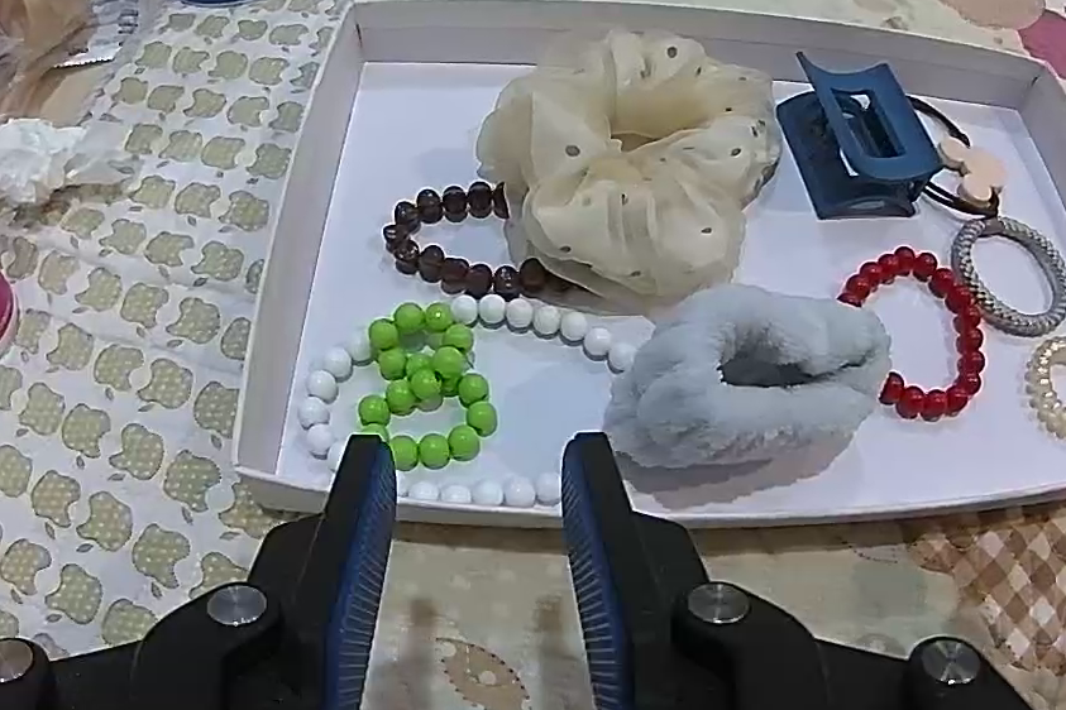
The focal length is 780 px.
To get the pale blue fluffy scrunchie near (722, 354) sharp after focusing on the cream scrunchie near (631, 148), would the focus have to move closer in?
yes

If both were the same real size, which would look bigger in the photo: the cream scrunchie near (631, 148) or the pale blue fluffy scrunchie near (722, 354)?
the pale blue fluffy scrunchie

